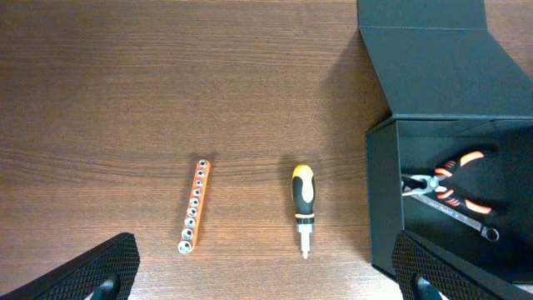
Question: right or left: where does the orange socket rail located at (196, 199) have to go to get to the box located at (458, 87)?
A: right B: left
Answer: A

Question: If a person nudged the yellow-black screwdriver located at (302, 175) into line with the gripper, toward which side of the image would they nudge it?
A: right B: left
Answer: B

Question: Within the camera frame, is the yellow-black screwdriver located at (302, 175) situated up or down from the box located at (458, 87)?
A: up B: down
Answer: B

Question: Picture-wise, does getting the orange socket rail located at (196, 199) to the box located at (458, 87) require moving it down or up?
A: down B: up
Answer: B

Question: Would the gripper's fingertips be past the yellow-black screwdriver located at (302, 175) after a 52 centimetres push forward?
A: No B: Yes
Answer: B

